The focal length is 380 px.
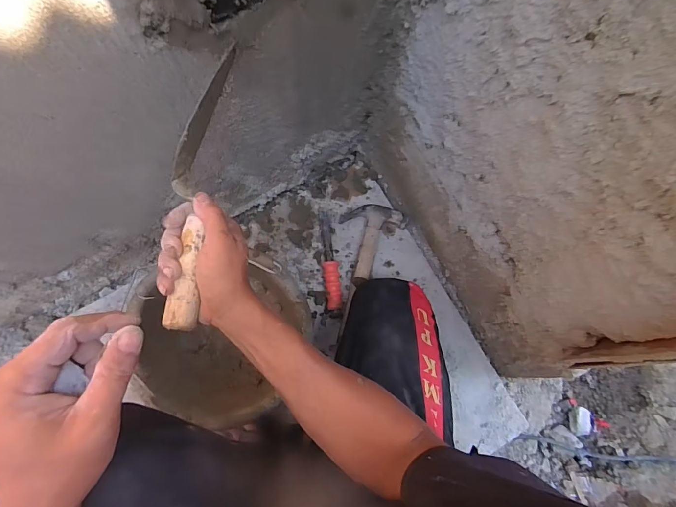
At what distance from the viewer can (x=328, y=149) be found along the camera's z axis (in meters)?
0.73

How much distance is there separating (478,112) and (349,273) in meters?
0.37

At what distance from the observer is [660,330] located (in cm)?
38.3

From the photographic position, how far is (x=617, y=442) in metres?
0.84

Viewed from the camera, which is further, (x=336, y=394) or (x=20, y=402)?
(x=336, y=394)

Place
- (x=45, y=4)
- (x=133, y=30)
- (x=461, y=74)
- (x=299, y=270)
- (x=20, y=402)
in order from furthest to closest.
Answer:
1. (x=299, y=270)
2. (x=461, y=74)
3. (x=133, y=30)
4. (x=45, y=4)
5. (x=20, y=402)

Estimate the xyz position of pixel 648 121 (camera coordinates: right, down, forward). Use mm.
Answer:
(244, -104, 306)

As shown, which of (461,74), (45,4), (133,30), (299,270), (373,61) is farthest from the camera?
(299,270)

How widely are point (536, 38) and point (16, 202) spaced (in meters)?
0.58

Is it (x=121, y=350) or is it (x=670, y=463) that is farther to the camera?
(x=670, y=463)

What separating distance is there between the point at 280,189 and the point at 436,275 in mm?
350

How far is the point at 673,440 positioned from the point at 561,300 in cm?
65.9

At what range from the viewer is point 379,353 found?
53.5 centimetres

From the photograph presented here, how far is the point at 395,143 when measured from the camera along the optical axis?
0.68 meters

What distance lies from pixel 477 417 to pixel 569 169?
19.27 inches

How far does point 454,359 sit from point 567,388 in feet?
1.24

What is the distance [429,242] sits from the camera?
0.75 metres

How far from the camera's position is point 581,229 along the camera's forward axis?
40.6 centimetres

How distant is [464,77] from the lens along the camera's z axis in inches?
18.16

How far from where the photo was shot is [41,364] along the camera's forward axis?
0.23 metres

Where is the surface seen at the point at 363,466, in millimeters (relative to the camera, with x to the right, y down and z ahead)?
(26, 214, 379)

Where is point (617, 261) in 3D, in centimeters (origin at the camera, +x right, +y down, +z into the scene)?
(27.6, 0.8, 38.1)
